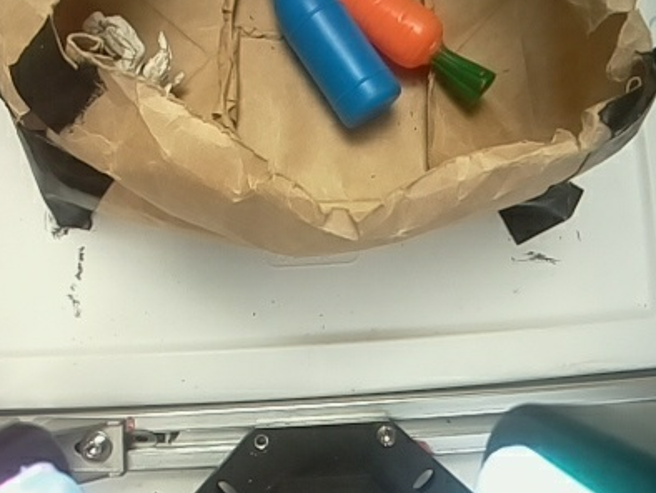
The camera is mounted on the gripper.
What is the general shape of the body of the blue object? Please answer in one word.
Cylindrical

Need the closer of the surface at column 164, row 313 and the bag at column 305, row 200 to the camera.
bag at column 305, row 200

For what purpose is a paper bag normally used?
A paper bag is normally used for holding and carrying items.

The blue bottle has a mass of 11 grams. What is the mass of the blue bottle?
11 grams

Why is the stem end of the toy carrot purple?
It is green, not purple.

